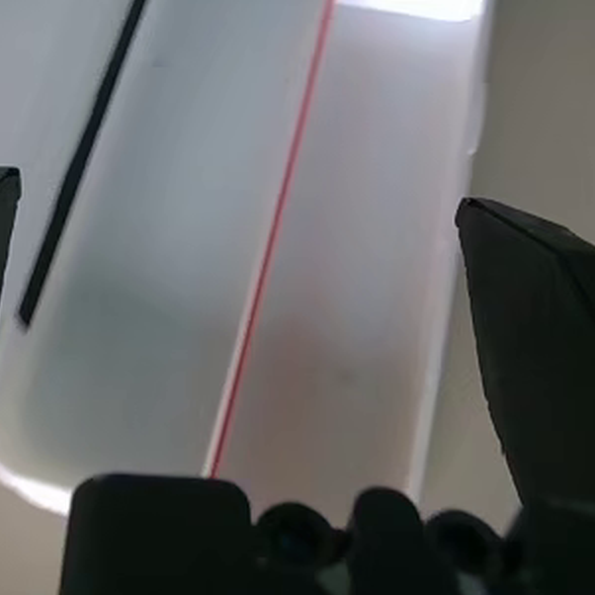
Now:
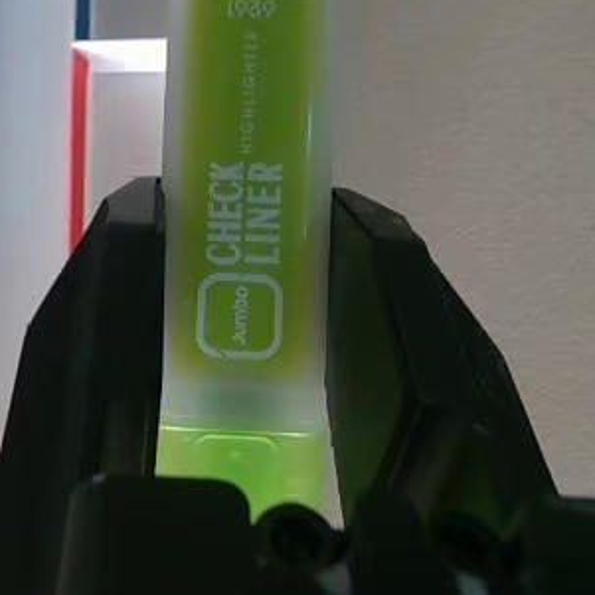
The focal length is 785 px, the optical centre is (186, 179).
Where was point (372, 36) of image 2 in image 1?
[557, 21]
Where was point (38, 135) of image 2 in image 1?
[285, 28]
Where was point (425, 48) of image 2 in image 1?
out of view
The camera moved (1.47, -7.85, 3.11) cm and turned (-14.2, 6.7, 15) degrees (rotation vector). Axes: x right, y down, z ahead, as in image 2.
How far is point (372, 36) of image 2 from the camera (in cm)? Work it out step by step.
Same point in image 1: (557, 21)
Lens distortion: small
Corrected for the turn = (557, 21) rotated by (14.2, -6.7, -15) degrees = (400, -269)
Disparity in y = -269 − 36 = -305 px
Pixels from centre = -269 − 179 = -448 px
Depth = (focal length × move down − pixels from centre × move ahead) ÷ disparity = (785 × (-7.85) − (-448) × 3.11) ÷ (-305) = (-6162.25 − (-1393.28)) ÷ (-305) = -4768.97 ÷ (-305) = 15.6 cm
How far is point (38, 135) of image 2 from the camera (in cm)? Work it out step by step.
Same point in image 1: (285, 28)
Lens distortion: small
Corrected for the turn = (285, 28) rotated by (14.2, -6.7, -15) degrees = (125, -196)
Disparity in y = -196 − 135 = -331 px
Pixels from centre = -196 − 179 = -375 px
Depth = (focal length × move down − pixels from centre × move ahead) ÷ disparity = (785 × (-7.85) − (-375) × 3.11) ÷ (-331) = (-6162.25 − (-1166.25)) ÷ (-331) = -4996 ÷ (-331) = 15.1 cm
